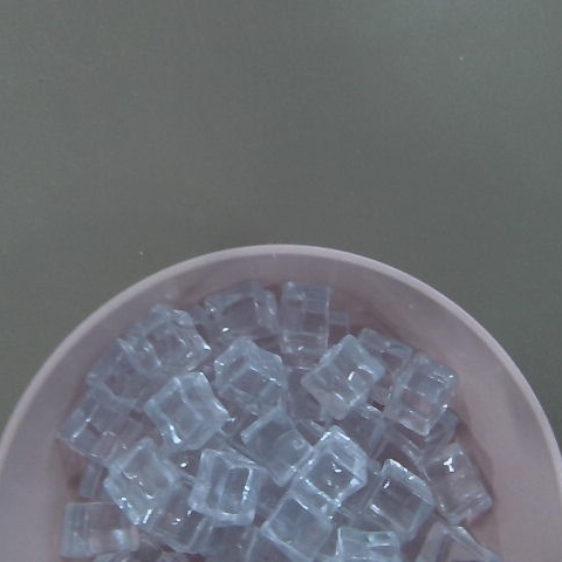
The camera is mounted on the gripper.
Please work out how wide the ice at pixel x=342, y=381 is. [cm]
2.8
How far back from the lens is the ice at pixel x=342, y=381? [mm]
223
